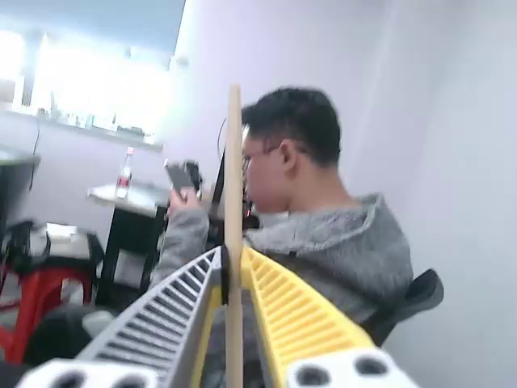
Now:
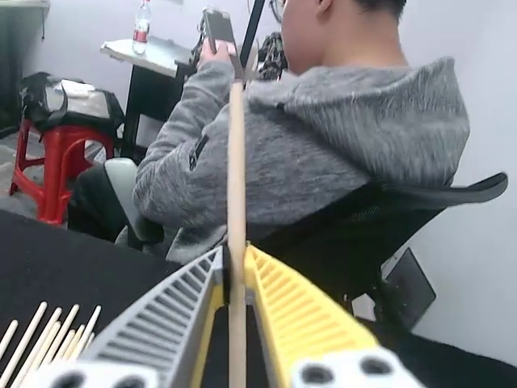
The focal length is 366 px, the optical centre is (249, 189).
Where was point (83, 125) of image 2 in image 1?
[63, 267]
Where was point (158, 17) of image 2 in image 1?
[139, 164]
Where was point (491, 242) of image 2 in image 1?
[469, 356]
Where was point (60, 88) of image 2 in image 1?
[45, 234]
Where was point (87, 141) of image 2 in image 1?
[64, 282]
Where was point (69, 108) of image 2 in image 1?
[51, 252]
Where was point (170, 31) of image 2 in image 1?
[150, 176]
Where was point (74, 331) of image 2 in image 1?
out of view
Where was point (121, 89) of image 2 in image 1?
[102, 230]
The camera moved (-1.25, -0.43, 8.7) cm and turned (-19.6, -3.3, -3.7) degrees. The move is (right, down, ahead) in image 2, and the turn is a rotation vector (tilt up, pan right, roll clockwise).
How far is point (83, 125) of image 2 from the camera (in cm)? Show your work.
In image 1: (63, 267)
Lens distortion: small
With the camera's turn undone = (63, 267) rotated by (19.6, 3.3, 3.7) degrees = (90, 129)
Parallax in x = 90 - 83 = 7 px, too small to triangulate
Depth by eye ≈ 136.1 cm
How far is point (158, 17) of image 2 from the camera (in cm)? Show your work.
In image 1: (139, 164)
Lens distortion: small
With the camera's turn undone = (139, 164) rotated by (19.6, 3.3, 3.7) degrees = (159, 24)
Parallax in y = 24 - 17 = 7 px, too small to triangulate
Depth by eye ≈ 176.5 cm
